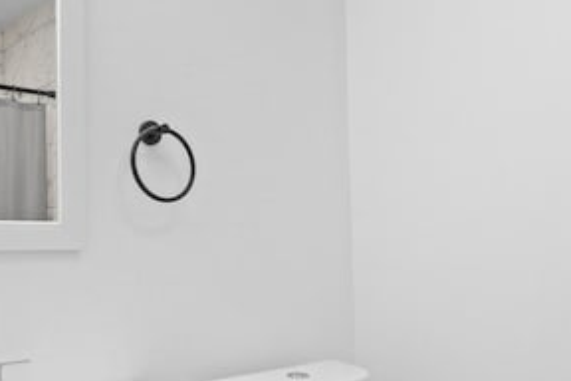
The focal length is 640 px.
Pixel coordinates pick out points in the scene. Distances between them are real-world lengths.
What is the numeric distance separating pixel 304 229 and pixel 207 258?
14.1 inches

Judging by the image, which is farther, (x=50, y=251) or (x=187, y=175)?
(x=187, y=175)

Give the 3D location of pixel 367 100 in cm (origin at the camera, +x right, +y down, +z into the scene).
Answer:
(24, -26, 195)

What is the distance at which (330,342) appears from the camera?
1.84 m

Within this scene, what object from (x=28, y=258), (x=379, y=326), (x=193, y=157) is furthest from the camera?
(x=379, y=326)

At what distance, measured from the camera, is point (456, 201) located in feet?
5.65

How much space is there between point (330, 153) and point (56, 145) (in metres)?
0.86

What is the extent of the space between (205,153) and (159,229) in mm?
238

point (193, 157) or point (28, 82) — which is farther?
point (193, 157)

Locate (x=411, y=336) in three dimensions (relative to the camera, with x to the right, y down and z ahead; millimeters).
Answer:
(350, 411, 1785)

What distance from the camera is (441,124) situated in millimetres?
1775

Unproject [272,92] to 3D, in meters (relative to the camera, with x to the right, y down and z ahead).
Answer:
(-0.04, -0.26, 1.79)

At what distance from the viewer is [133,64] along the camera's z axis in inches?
58.1

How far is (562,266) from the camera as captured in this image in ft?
4.97

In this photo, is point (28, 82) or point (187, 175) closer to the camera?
point (28, 82)

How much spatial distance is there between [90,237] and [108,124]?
0.26 meters

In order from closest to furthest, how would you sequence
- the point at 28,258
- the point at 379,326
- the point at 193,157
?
the point at 28,258, the point at 193,157, the point at 379,326

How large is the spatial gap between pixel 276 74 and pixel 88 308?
33.2 inches

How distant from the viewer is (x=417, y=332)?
69.8 inches

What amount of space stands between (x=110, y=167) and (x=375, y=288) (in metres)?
0.88

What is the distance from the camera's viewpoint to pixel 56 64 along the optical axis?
52.8 inches

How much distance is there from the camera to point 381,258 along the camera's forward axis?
188 centimetres

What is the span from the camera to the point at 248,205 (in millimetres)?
1685
